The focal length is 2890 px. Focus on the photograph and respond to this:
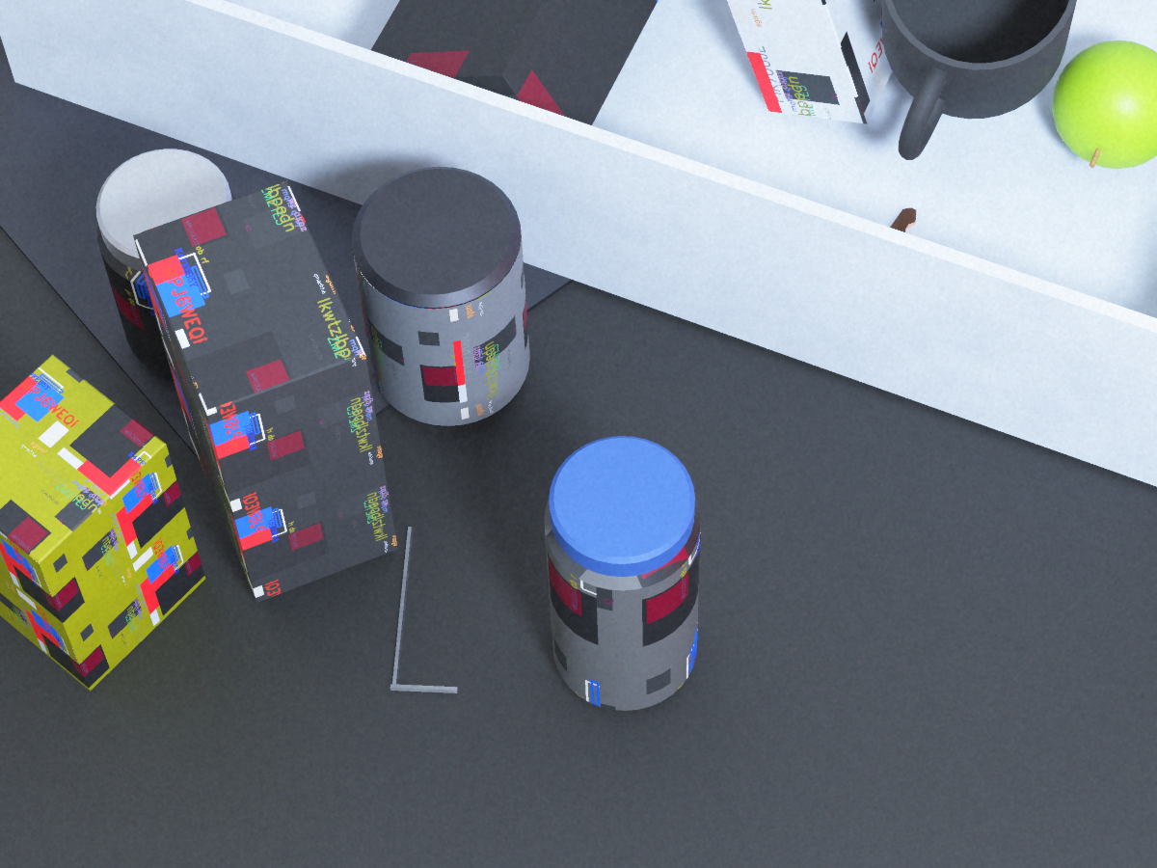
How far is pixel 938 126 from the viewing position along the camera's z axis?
1409mm

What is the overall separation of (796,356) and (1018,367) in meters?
0.116

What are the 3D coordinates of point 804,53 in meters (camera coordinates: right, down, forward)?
(0.107, -0.180, 1.364)

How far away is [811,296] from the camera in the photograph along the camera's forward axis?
1298mm

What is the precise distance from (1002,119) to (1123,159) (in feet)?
0.239

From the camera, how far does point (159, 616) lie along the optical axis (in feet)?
4.214

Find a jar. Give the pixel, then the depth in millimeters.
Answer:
[623,572], 1148 millimeters

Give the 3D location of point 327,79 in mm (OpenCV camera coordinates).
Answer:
(-114, -161, 1316)

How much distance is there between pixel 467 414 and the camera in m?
1.321

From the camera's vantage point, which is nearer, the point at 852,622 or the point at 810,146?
the point at 852,622

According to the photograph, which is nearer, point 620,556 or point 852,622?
point 620,556

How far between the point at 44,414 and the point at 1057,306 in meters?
0.428

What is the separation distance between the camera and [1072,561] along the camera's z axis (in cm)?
129.5

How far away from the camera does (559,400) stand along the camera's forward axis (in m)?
1.343

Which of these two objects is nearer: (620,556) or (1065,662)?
(620,556)

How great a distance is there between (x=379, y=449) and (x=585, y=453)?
0.342 feet

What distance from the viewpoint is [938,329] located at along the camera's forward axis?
1277 millimetres

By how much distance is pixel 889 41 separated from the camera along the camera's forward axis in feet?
4.391
